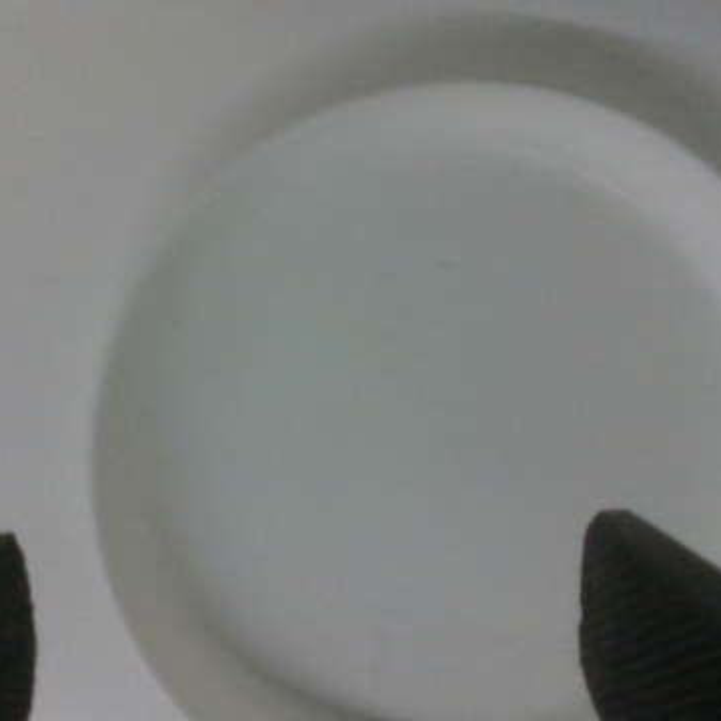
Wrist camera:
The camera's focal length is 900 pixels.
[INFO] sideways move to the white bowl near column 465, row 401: Right 4.2 centimeters.
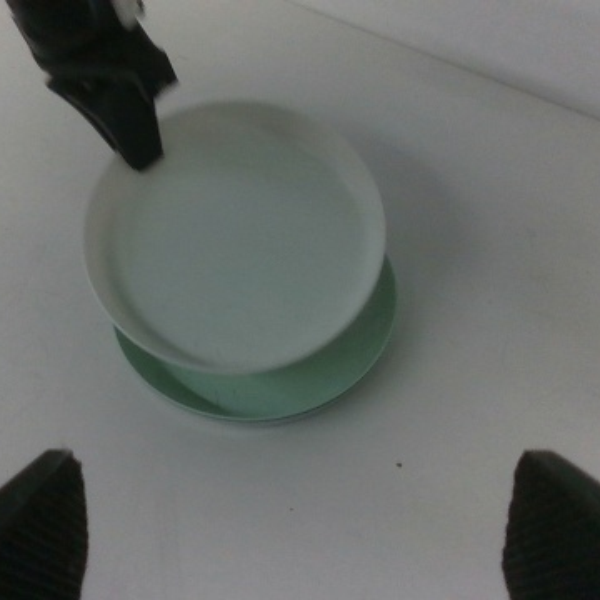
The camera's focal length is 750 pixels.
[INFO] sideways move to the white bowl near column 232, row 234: Left 2.3 centimeters.
